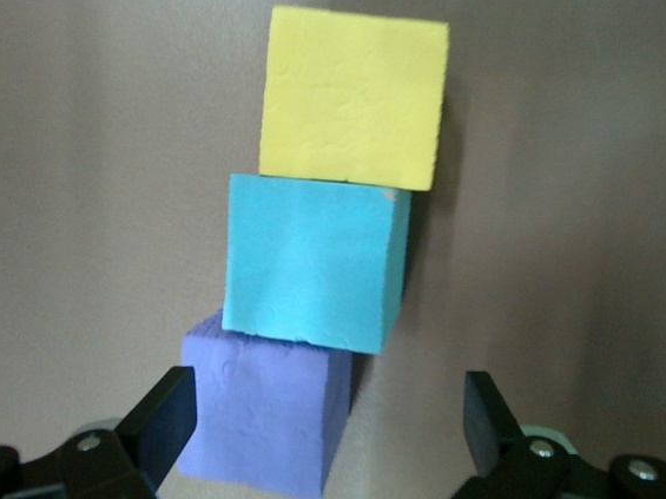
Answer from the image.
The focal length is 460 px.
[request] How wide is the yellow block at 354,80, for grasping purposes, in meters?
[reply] Approx. 0.063 meters
